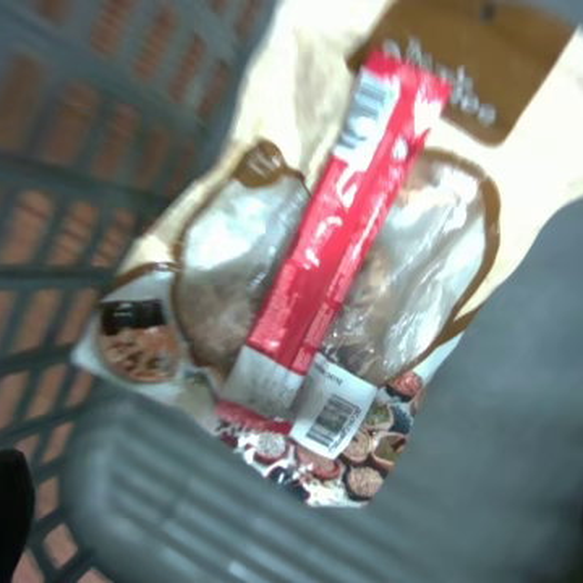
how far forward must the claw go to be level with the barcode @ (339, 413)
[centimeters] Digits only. 10.7
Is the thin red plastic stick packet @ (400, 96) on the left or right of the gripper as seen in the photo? right
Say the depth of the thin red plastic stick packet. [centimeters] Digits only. 19.9
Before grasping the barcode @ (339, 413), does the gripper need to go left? no
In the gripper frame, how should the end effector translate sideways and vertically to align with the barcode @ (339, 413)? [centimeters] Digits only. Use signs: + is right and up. [1.7, -7.2]
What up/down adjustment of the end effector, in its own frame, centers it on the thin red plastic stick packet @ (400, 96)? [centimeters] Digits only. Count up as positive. 5.1
